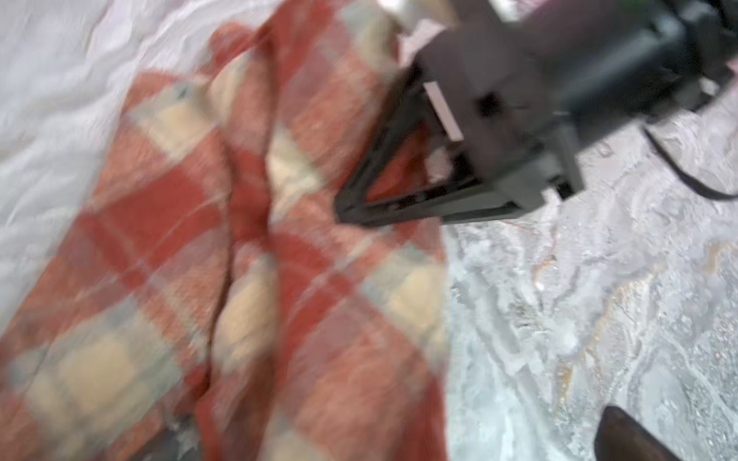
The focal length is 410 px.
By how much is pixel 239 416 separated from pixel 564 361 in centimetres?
15.9

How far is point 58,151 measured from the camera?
0.824ft

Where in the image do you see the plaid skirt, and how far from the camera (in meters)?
(226, 229), 0.231 meters

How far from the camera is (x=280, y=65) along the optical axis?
20.6cm

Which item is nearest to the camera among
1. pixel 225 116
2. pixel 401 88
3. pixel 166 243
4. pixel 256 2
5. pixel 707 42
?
pixel 707 42

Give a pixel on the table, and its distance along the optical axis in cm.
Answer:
(706, 311), 23.0 cm

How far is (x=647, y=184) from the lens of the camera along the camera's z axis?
274 millimetres

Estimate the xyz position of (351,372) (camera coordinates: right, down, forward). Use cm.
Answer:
(-0.6, 5.1, 16.5)

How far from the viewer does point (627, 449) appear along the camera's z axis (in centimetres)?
8.3

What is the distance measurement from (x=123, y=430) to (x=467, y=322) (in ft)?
0.528

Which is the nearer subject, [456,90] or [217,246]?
[456,90]

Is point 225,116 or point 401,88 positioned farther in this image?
point 225,116

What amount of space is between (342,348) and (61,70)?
0.266m

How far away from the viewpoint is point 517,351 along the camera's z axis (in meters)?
0.212

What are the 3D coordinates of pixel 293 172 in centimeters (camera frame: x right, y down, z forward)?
(-3.6, -2.8, 20.3)

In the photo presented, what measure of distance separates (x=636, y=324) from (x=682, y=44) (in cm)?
15.2

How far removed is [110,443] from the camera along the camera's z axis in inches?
7.26

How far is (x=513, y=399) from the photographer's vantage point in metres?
0.201

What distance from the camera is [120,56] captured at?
0.959 feet
